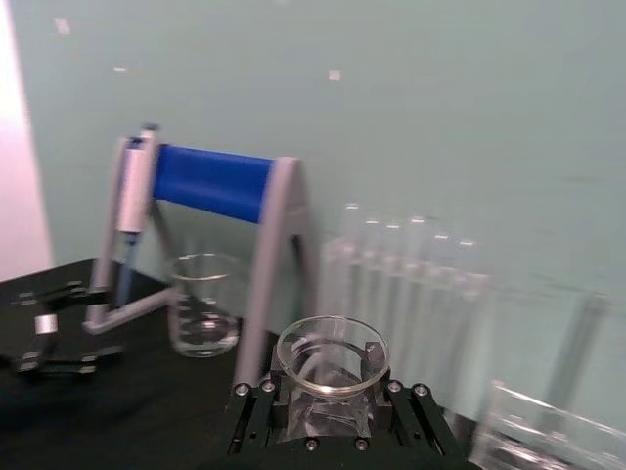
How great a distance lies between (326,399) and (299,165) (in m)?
0.282

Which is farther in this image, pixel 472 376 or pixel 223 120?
pixel 223 120

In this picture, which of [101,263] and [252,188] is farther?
[101,263]

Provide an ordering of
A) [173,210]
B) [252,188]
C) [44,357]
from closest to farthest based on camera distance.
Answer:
[44,357]
[252,188]
[173,210]

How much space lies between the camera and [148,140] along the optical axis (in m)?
0.468

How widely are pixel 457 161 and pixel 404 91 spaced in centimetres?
8.8

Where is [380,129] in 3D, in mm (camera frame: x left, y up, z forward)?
(-75, 113, 411)

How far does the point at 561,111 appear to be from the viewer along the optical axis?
12.49 inches

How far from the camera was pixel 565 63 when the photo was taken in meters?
0.308

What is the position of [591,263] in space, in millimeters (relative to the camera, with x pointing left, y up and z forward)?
(-244, -25, 331)

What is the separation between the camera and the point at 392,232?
372 millimetres

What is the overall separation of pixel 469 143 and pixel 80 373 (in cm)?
40.2

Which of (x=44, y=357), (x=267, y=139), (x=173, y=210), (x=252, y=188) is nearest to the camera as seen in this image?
(x=44, y=357)

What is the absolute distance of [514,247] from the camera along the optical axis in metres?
0.363

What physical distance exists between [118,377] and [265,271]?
0.240 metres

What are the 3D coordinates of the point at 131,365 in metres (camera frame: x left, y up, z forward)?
(0.226, -0.165, 0.483)

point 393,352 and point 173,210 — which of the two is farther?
point 173,210

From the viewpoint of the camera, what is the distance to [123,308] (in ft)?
1.933

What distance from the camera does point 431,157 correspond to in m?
0.387

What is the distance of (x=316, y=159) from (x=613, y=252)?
30.7 cm

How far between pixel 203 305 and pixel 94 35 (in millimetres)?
529

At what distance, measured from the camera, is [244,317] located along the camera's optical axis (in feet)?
1.970

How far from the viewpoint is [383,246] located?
385 mm
